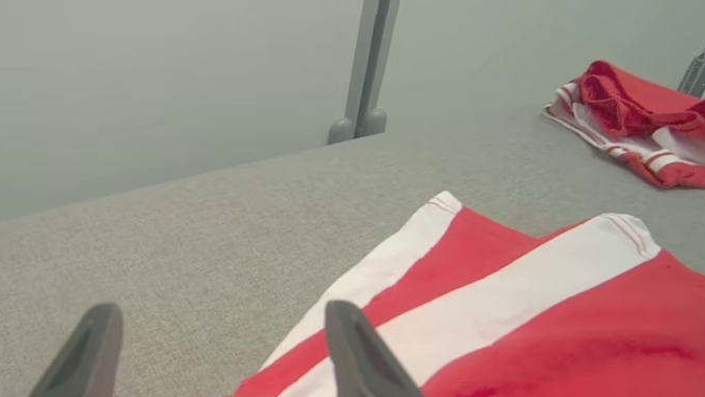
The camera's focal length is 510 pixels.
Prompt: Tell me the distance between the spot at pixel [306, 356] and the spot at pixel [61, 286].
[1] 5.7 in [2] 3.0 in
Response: 1

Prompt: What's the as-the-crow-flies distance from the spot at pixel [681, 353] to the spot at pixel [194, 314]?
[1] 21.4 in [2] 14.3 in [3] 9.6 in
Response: 3

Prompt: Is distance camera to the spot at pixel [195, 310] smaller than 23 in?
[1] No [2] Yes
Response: 2

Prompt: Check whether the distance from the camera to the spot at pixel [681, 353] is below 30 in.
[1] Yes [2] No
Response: 1

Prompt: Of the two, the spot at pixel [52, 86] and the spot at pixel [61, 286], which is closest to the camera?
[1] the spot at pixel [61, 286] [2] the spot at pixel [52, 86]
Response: 1

